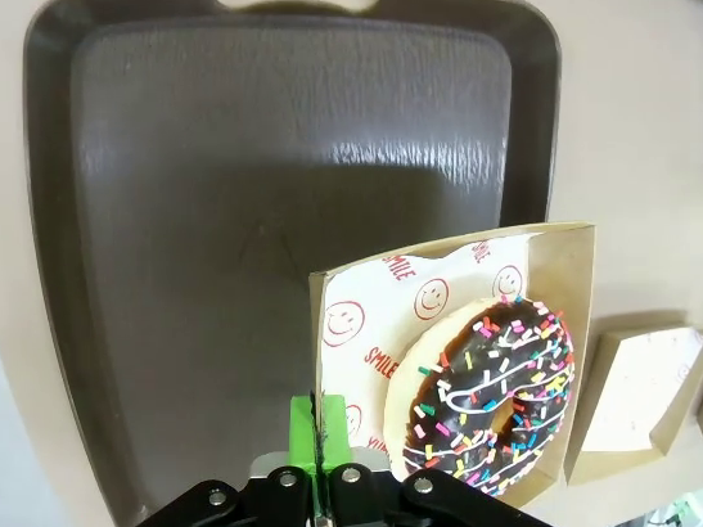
distance from camera to the donut at column 492, row 395: 16.3 cm
camera range to pixel column 345, row 138: 25.0 cm
depth difference (pixel column 676, row 273 farther than pixel column 234, row 12): 10.9 cm
pixel column 0, row 103 camera depth: 20.7 cm
